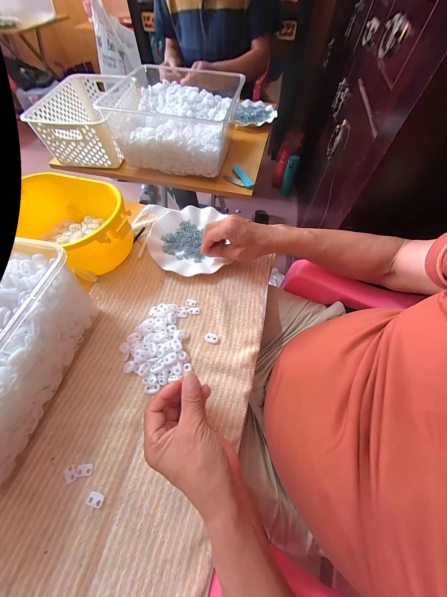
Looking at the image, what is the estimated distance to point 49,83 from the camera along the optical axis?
1.40 metres

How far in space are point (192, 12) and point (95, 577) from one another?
4.638 feet

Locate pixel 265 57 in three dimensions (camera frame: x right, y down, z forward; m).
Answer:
(0.178, -1.010, 0.862)

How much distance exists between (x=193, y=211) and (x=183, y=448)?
1.421 ft

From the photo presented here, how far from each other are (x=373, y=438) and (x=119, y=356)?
336 mm

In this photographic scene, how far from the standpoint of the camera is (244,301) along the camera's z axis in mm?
377

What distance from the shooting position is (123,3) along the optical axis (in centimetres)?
155.3

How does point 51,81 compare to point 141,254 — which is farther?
point 51,81

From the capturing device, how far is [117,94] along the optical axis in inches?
25.42

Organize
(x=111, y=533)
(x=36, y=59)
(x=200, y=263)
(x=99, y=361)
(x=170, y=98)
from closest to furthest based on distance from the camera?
(x=111, y=533)
(x=99, y=361)
(x=200, y=263)
(x=170, y=98)
(x=36, y=59)

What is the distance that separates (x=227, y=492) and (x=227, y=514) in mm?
16

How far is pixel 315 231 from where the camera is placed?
35.8 cm

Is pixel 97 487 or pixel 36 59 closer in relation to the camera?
pixel 97 487

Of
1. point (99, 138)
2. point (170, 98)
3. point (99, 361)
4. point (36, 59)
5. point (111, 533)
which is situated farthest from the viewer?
point (36, 59)

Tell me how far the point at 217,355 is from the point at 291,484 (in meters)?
0.18

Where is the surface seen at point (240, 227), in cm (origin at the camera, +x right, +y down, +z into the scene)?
(2.7, -11.4, 33.2)

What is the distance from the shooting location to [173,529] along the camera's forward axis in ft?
0.77

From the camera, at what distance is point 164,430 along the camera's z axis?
0.735 feet

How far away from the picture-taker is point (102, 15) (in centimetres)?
123.9

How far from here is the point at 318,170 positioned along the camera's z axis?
48.53 inches

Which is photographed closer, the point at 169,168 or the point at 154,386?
the point at 154,386

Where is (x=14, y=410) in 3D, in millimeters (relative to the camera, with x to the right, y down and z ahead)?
(-239, 127, 234)

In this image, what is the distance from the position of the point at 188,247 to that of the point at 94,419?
1.078 ft
